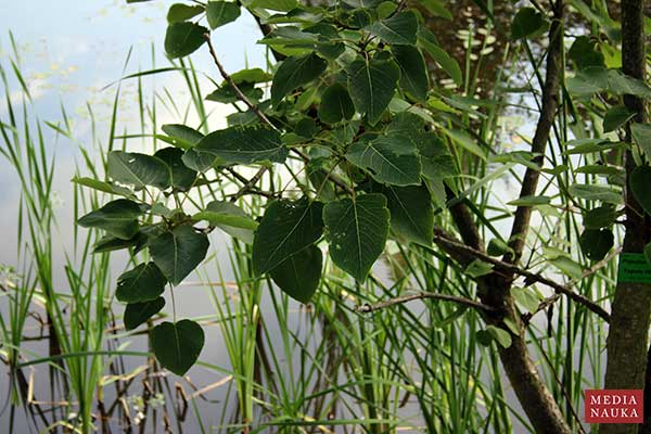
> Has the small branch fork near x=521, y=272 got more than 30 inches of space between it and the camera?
yes
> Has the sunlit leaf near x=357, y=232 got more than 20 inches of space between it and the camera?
yes
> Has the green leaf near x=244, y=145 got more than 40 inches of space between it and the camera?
yes
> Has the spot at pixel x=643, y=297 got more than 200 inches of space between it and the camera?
no
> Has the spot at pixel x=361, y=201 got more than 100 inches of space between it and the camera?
no
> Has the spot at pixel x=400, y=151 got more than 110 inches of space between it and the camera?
no
